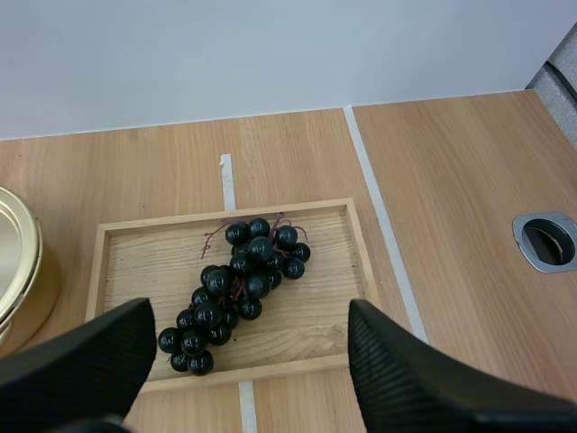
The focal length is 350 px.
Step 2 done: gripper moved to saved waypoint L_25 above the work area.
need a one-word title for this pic Grapes
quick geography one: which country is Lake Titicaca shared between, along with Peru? Lake Titicaca is shared between Peru and Bolivia.
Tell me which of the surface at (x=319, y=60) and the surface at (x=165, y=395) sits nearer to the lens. the surface at (x=165, y=395)
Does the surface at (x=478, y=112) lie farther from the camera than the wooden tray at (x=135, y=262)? yes
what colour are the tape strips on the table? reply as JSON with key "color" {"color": "white"}
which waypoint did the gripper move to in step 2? The gripper moved to waypoint L_25 in step 2.
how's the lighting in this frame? Bright and fairly even
